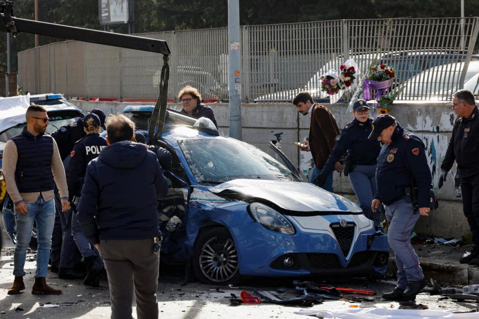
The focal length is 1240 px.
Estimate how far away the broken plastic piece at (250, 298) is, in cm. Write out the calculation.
Edge pixels: (240, 293), (260, 303)
True span ≈ 20.5 cm
Span in the image = √((260 - 240)² + (303 - 293)²) = 22 px
Depth = focal length × true span / span in the image = 1240 × 20.5 / 22 = 1155.5 cm
